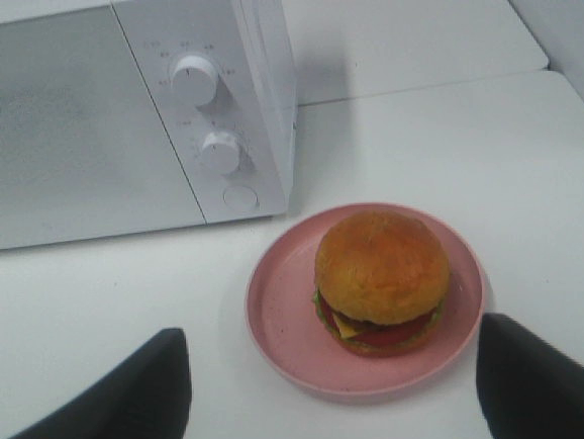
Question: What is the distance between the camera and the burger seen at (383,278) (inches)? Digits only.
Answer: 14

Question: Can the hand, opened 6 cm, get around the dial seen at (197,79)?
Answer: Yep

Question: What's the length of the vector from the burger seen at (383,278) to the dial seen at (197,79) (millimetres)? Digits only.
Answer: 221

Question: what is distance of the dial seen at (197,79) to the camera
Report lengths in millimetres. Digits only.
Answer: 415

